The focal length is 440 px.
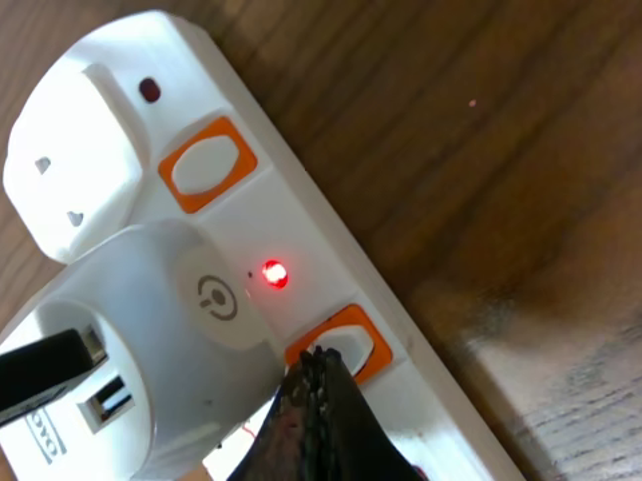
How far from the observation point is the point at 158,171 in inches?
4.10

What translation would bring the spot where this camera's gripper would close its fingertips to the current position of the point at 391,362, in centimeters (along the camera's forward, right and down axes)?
(0.4, 2.0, -0.7)

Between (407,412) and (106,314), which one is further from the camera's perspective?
(407,412)

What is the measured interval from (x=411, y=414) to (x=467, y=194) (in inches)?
2.08

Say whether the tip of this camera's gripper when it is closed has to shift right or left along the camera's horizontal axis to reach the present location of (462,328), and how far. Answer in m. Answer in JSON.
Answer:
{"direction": "right", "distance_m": 0.040}

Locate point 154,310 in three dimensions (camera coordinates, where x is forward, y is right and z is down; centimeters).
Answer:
(7.2, -2.8, 1.2)

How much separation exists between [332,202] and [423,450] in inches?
2.51

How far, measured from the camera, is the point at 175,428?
0.073 m

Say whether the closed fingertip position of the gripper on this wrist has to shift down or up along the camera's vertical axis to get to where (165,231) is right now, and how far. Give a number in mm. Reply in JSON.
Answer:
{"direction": "up", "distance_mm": 36}

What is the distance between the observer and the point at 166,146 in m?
0.104

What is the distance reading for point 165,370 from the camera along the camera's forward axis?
71 mm

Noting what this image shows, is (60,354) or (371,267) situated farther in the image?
(371,267)

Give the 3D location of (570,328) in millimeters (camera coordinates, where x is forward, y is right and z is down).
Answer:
(102, 58, 20)

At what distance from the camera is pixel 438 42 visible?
0.336ft

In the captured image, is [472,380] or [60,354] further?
[472,380]

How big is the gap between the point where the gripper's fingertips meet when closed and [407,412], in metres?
0.024

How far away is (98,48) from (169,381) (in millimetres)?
86

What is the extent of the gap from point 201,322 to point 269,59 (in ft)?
0.254

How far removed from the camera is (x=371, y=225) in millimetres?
115

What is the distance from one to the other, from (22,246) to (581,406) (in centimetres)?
19.5

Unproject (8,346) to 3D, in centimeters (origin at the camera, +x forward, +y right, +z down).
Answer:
(8.4, -6.3, 2.1)

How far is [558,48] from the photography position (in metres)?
0.094

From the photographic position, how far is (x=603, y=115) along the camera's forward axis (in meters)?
0.093

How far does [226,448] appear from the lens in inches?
4.37

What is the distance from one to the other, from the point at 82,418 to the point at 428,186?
0.090 meters
